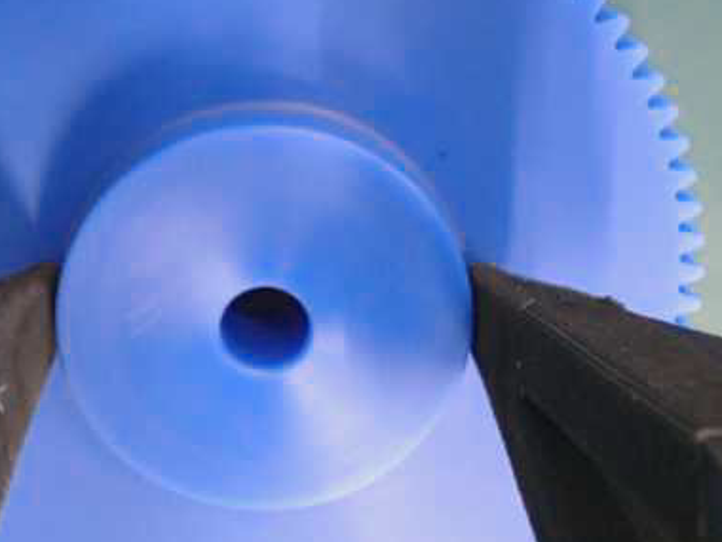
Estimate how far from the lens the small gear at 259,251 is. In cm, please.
17.5 cm

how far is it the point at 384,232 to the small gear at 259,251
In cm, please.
2.0 cm

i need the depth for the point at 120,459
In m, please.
0.189 m

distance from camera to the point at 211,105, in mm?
170 mm

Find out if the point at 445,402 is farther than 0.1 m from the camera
Yep

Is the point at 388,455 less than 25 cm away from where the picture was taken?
Yep

